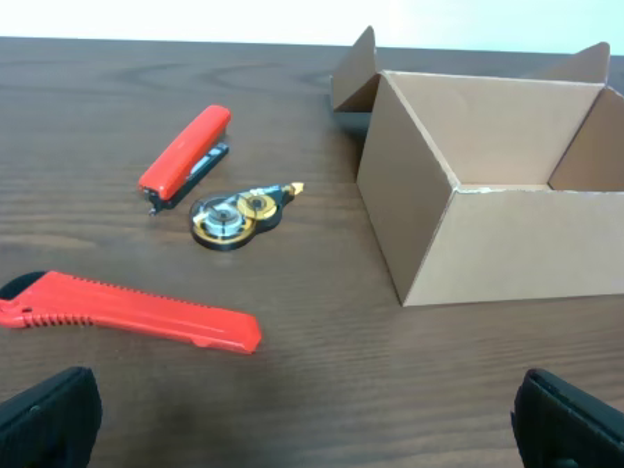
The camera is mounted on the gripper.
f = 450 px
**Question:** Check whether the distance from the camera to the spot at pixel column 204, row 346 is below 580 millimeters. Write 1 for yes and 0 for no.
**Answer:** 1

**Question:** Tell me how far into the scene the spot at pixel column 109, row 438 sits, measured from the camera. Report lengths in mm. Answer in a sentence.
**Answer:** The camera sees the spot at pixel column 109, row 438 at a depth of 212 millimeters.

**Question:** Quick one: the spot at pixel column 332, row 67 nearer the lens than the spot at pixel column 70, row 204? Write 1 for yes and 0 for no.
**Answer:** 0

